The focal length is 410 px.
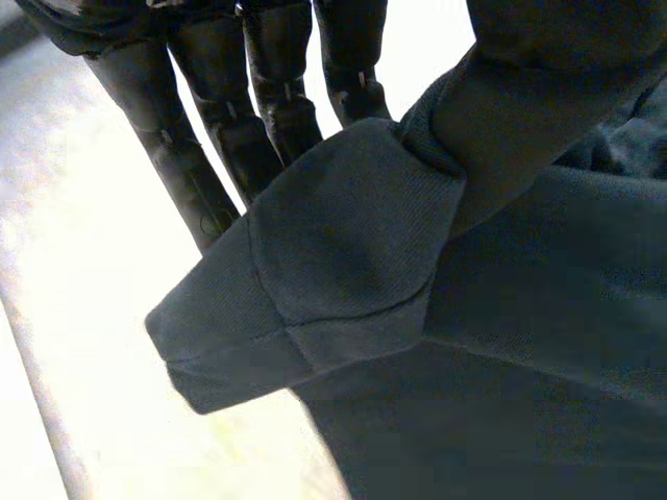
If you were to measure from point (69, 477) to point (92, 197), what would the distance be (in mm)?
513

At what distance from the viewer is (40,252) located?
2.581 ft

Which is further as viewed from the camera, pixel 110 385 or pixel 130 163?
pixel 130 163

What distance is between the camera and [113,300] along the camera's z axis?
703 millimetres

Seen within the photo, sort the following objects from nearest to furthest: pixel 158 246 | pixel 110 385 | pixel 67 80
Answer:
1. pixel 110 385
2. pixel 158 246
3. pixel 67 80

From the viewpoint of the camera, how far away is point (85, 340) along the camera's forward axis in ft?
2.223

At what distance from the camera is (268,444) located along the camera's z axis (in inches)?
21.54

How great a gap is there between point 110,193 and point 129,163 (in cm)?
7.7

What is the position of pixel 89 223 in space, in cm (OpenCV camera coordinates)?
(-48.1, -5.9, 79.6)

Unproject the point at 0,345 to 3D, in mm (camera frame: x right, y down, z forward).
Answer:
(-572, 158, 694)

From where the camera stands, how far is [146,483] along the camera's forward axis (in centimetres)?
55.4

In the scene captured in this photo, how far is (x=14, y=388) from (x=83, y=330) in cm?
13.1

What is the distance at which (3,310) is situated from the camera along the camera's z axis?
735 mm

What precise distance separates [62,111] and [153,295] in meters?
0.611

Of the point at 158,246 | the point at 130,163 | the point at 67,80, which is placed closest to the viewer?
the point at 158,246

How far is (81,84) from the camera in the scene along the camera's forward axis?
101.3 centimetres

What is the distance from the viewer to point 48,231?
0.807 meters

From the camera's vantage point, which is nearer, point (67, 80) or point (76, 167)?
point (76, 167)

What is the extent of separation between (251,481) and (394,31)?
34.87 inches

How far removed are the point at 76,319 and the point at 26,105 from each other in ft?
2.192

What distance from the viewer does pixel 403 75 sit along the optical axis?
0.816 m

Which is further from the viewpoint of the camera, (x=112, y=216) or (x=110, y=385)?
(x=112, y=216)

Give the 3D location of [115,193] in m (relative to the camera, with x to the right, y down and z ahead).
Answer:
(-0.442, -0.122, 0.819)
